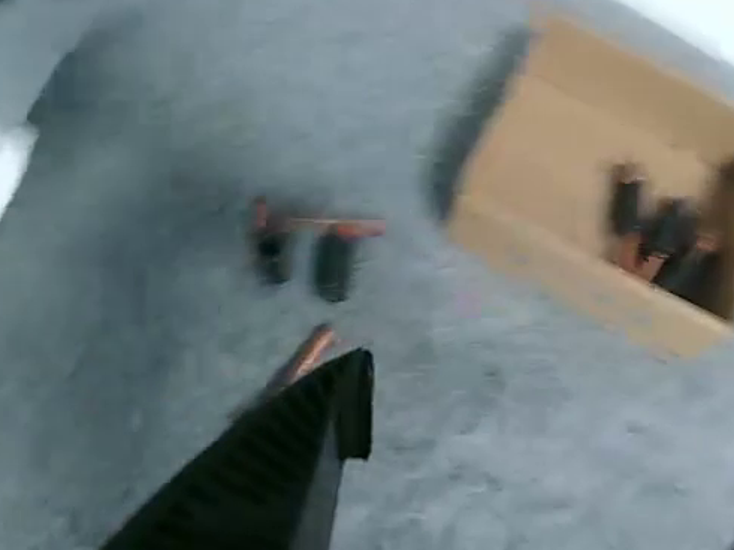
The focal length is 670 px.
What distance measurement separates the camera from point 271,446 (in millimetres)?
100

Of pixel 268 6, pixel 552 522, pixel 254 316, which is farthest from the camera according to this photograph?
pixel 268 6

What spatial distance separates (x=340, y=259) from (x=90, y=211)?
134 millimetres

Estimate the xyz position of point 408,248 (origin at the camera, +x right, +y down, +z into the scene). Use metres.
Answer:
(0.023, -0.015, 0.376)

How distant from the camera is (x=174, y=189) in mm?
380

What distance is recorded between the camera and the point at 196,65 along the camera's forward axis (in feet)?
1.362

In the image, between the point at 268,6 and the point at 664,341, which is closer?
the point at 664,341

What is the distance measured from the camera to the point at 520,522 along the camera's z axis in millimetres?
321

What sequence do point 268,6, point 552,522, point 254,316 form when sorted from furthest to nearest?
point 268,6 → point 254,316 → point 552,522

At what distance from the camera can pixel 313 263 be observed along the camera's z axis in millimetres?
367

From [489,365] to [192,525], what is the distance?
0.279 m

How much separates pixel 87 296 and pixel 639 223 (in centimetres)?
30.6

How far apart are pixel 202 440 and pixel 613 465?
0.201 meters

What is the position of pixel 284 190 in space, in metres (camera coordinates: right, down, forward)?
(-0.046, -0.048, 0.384)

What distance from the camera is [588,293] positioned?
1.173ft

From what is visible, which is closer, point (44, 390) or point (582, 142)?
point (44, 390)

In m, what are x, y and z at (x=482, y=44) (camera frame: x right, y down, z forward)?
(0.077, -0.155, 0.440)

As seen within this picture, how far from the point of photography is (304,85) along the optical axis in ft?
1.360

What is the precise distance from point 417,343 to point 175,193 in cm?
15.6

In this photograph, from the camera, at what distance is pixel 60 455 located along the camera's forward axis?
32.3 centimetres

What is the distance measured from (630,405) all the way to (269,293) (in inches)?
7.78

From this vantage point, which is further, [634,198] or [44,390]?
[634,198]

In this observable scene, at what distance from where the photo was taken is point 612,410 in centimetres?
34.5
